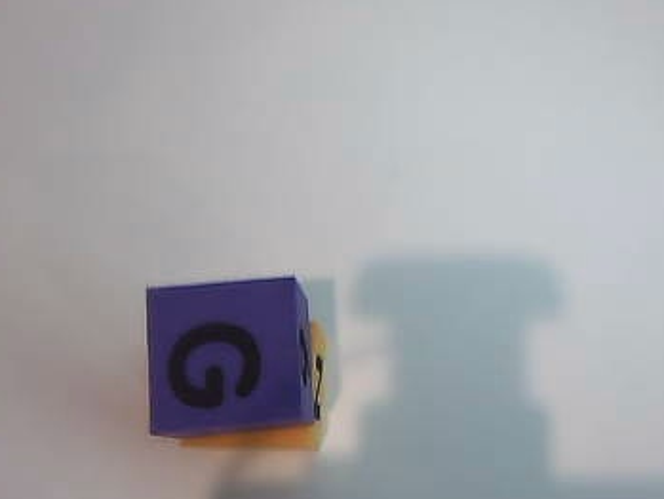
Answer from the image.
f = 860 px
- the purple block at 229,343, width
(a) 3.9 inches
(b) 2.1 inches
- (b) 2.1 inches
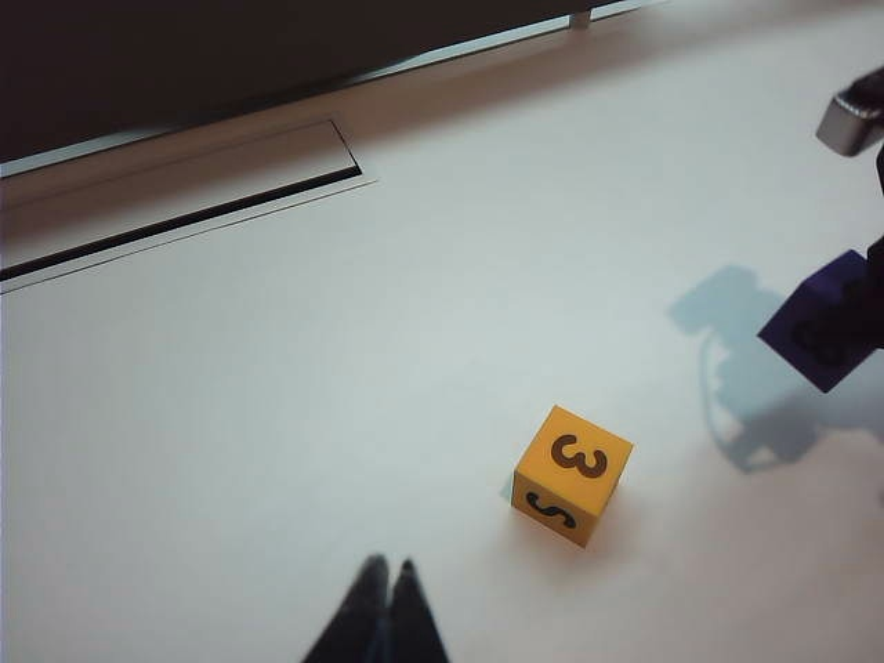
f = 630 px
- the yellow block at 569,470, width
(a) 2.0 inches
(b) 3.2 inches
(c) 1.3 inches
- (a) 2.0 inches
